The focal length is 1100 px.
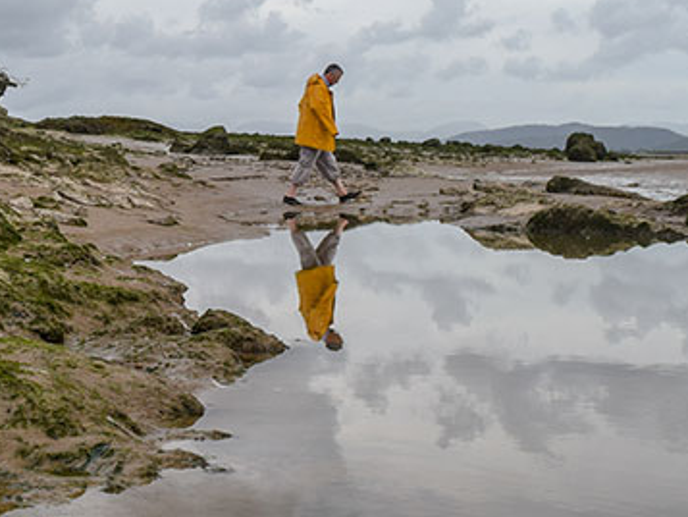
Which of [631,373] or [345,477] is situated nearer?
[345,477]

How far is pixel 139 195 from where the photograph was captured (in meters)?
22.6

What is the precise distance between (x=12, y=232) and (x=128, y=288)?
2294mm

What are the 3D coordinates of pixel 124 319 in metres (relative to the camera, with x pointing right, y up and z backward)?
(-2.04, -0.58, -10.14)

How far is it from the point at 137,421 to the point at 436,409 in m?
1.97

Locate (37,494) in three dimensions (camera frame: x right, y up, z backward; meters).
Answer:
(-1.59, -1.24, -5.66)

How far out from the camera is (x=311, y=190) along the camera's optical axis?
28619 millimetres

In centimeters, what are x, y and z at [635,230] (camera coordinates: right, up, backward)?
(468, 51, -1971)

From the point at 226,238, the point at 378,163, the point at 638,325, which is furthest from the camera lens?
the point at 378,163

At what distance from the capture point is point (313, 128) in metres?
24.7

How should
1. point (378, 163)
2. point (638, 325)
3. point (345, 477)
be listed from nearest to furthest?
point (345, 477), point (638, 325), point (378, 163)

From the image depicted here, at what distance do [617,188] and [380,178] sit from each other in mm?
6641

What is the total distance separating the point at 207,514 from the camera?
5.50 m

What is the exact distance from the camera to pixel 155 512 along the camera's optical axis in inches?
216

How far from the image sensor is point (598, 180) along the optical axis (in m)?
39.6

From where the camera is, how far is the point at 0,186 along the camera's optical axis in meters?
18.7

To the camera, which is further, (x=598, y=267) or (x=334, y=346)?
(x=598, y=267)

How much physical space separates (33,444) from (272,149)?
3963cm

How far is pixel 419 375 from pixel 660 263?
28.0ft

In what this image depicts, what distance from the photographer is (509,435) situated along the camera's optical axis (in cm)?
714

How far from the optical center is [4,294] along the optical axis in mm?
9699

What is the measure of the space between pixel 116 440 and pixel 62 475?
21.6 inches

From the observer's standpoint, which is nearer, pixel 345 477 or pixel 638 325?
pixel 345 477
